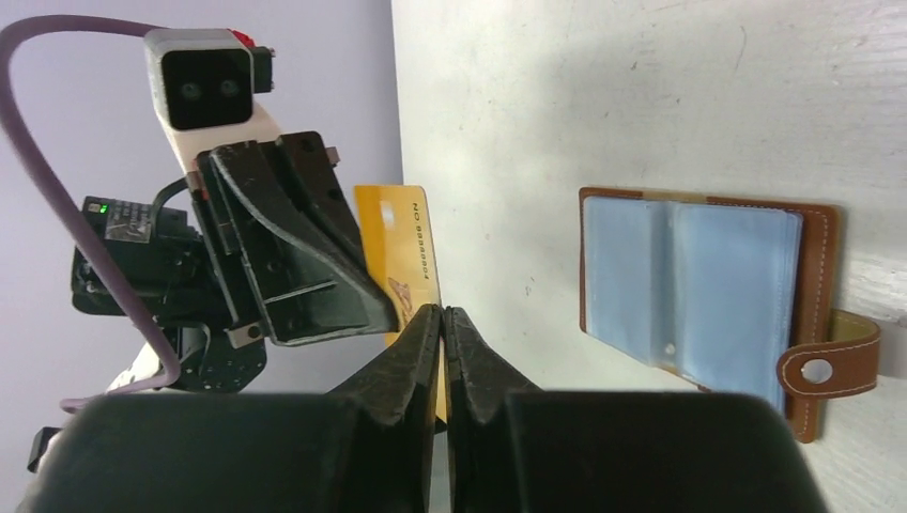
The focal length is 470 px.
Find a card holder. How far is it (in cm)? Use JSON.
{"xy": [707, 285], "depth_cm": 22.9}
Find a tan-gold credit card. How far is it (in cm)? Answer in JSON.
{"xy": [395, 227], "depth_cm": 15.9}
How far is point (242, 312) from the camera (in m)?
0.23
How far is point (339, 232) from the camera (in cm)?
20.7
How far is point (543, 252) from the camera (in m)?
0.38
